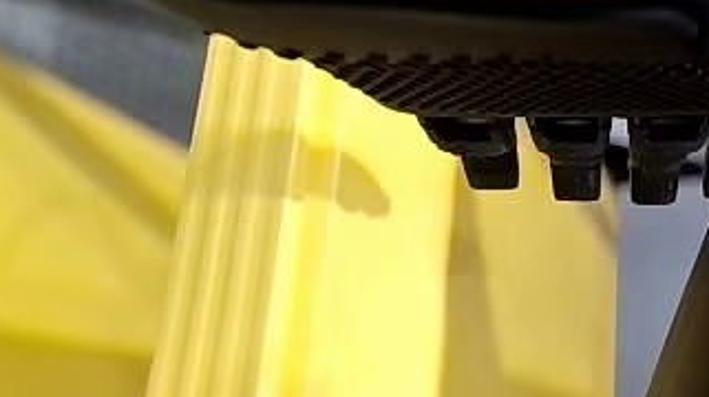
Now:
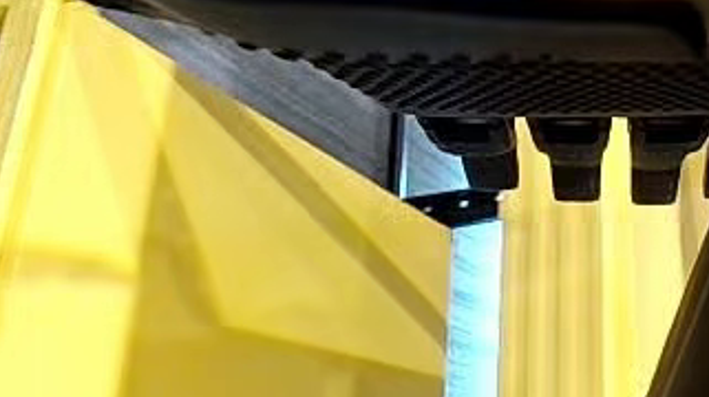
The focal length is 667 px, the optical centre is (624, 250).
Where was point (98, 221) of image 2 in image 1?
out of view
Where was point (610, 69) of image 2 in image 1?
on the gripper
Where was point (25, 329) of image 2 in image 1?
out of view
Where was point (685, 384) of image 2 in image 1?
on the gripper
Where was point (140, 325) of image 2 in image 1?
out of view
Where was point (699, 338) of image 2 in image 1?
on the gripper
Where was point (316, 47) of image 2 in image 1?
on the gripper
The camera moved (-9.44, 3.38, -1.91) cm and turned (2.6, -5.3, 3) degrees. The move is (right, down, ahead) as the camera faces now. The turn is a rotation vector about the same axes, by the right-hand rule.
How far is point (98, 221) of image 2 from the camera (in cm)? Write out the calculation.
Same point in image 1: out of view, so can't triangulate
Estimated depth ≈ 44.5 cm
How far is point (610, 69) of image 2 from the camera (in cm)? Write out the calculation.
Same point in image 1: it moves with the camera, so can't triangulate
Estimated depth ≈ 8.1 cm
